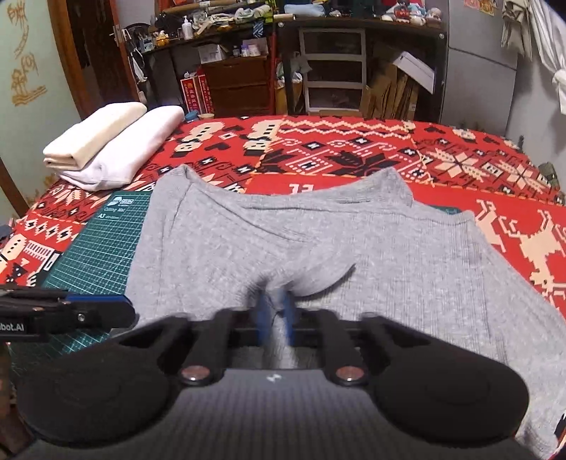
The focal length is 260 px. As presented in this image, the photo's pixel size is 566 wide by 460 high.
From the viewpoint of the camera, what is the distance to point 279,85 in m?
1.536

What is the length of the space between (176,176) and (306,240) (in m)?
0.175

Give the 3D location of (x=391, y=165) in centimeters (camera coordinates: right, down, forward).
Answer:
(15.5, -8.7, 31.1)

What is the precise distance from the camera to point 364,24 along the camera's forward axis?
106.9cm

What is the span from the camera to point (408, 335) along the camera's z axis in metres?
0.072

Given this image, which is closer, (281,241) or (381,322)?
(381,322)

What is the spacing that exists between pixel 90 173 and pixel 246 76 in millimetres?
1537

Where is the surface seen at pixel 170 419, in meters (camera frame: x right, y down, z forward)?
(-0.019, 0.035, 0.037)

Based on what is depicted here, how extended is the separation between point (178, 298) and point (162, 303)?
0.56 inches

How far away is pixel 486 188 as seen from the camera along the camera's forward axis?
0.836 feet

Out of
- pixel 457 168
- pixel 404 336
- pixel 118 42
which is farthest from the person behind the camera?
pixel 118 42

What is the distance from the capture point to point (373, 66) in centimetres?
145.5

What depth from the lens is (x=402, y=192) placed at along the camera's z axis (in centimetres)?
23.5

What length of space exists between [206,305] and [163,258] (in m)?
0.070

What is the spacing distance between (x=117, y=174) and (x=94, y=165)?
0.249 feet

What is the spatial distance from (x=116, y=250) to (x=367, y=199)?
0.268 meters

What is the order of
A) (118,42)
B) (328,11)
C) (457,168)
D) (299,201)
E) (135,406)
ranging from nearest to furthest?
(135,406) < (299,201) < (457,168) < (328,11) < (118,42)

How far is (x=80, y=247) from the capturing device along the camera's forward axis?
0.865ft

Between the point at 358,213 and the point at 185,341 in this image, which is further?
the point at 358,213

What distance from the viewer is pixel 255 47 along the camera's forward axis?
143.9 cm

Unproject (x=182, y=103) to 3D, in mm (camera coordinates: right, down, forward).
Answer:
(-870, -1237, 2195)

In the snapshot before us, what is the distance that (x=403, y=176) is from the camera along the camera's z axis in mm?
290

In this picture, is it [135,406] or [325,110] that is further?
[325,110]
